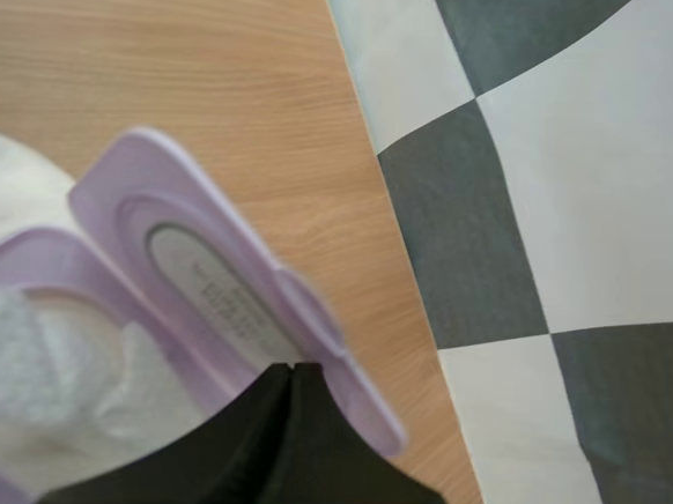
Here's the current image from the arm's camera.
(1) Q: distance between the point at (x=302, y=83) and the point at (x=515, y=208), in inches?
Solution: 6.7in.
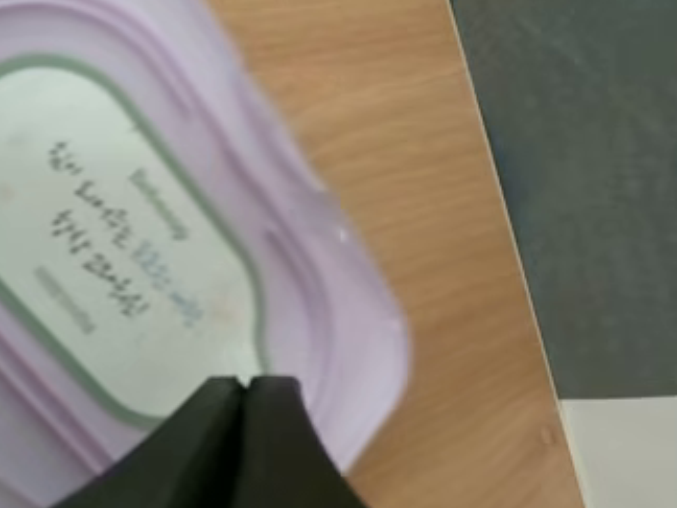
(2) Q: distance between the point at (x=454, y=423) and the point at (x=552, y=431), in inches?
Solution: 1.8in.
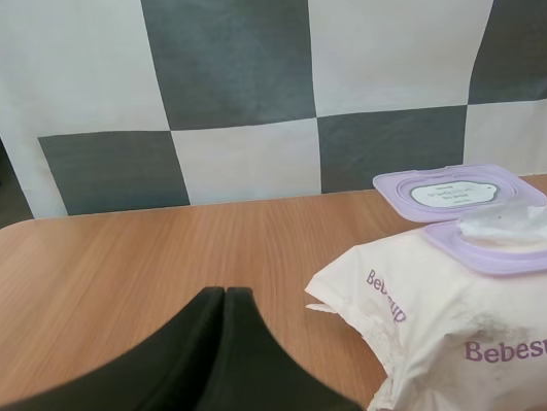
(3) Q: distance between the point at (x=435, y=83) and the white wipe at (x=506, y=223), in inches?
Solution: 8.6in.
